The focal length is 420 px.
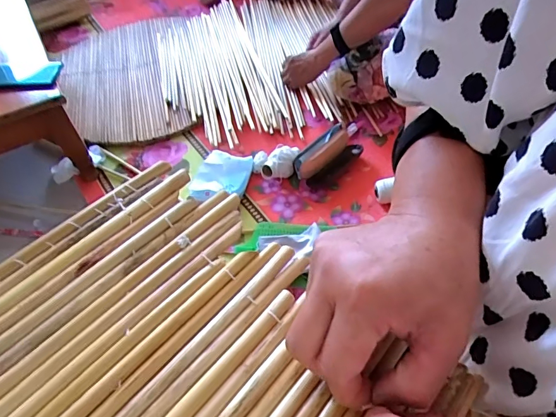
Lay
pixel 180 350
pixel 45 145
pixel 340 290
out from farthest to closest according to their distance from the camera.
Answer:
1. pixel 45 145
2. pixel 180 350
3. pixel 340 290

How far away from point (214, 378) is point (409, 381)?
0.10 meters

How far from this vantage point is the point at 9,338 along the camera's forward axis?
22.7cm

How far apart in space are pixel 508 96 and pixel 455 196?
6.0 cm

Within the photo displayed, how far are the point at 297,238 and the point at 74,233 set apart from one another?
55.8 centimetres

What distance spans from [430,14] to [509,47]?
5.7 centimetres

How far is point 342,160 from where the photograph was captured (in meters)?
0.94

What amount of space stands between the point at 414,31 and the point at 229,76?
2.723 ft

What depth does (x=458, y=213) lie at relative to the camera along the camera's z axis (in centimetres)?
23.9

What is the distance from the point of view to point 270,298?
0.26 metres

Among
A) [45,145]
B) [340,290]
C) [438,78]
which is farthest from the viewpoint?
[45,145]

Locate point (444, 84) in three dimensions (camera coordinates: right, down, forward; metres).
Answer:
(0.102, -0.076, 0.260)

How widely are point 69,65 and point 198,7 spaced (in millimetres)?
561

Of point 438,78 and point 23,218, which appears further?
point 23,218

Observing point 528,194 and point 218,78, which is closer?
point 528,194

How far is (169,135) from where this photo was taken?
1023 mm

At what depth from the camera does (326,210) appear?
2.845ft

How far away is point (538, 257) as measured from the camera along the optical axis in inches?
7.95

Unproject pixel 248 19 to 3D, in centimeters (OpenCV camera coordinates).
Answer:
(-9.5, -61.0, 136.1)

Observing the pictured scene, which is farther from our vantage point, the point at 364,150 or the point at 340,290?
the point at 364,150

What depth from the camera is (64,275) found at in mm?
251

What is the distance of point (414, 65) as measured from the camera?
27.0 centimetres

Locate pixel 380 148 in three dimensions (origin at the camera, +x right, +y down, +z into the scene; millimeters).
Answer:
(234, -138, 969)
